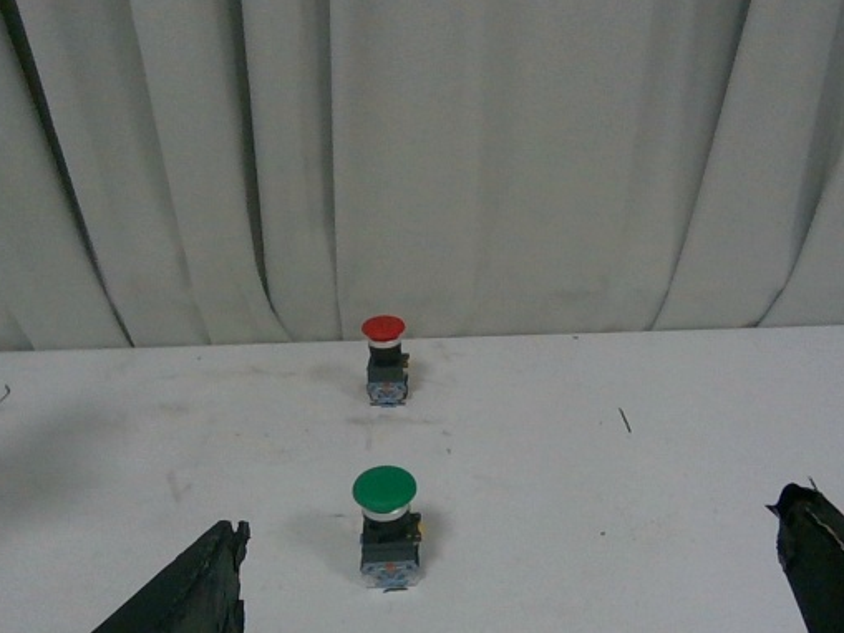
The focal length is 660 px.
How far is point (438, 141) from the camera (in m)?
0.577
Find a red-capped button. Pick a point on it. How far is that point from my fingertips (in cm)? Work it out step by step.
Where the fingertips would meet: pixel (483, 524), depth ≈ 10.0 cm
Red-capped button: pixel (383, 327), depth ≈ 57.8 cm
Ahead = object depth − fingertip depth = 57.8 − 10.0 = 47.8 cm
Right of the fingertips ≈ -4.9 cm
Down from the fingertips ≈ -6.5 cm
Straight-line distance = √(ahead² + right² + down²) = √(47.8² + (-4.9)² + (-6.5)²) = 48.5 cm
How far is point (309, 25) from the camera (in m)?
0.525
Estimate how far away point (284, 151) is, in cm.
58.0
